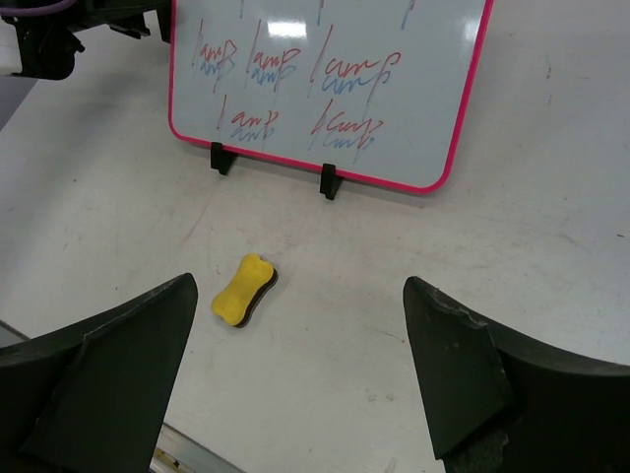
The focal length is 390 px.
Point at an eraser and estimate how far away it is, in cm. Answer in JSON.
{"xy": [243, 290], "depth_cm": 38.4}
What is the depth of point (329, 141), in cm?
38.9
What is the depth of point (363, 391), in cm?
33.3
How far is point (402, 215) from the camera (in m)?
0.385
